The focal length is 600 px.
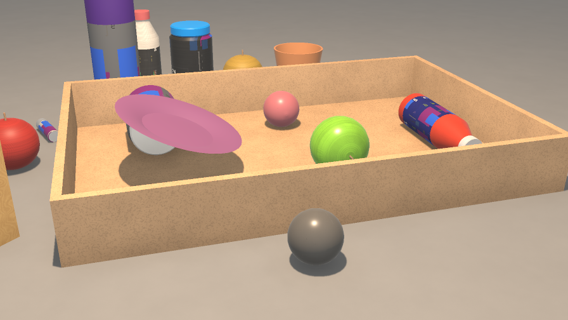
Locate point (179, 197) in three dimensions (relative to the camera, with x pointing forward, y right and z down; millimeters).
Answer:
(601, -105, 38)

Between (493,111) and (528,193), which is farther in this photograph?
(493,111)

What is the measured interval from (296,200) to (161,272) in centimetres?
15.9

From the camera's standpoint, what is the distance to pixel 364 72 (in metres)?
1.043

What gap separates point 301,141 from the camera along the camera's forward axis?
2.920 feet

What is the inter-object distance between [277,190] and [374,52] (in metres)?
0.843

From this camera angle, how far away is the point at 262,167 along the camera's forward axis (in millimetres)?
804

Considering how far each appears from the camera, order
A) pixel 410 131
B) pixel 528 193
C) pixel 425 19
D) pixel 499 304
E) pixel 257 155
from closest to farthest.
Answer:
1. pixel 499 304
2. pixel 528 193
3. pixel 257 155
4. pixel 410 131
5. pixel 425 19

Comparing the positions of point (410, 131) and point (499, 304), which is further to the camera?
point (410, 131)

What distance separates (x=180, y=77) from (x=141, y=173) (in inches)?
8.79

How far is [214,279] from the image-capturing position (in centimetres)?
57.9

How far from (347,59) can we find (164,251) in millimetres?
827

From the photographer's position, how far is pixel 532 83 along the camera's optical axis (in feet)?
3.855

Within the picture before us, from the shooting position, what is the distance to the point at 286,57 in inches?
41.52

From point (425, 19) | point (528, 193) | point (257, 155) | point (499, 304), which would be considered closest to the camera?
point (499, 304)

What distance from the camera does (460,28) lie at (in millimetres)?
1638

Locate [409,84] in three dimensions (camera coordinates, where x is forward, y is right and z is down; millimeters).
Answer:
(1078, 226, -137)

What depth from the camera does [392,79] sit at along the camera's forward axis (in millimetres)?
1064

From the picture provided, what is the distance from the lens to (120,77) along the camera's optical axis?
38.27 inches

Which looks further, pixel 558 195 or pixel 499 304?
pixel 558 195

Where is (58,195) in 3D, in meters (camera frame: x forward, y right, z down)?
(0.575, -0.217, 0.034)

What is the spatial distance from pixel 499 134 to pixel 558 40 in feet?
2.667

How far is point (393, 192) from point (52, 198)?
0.362 meters
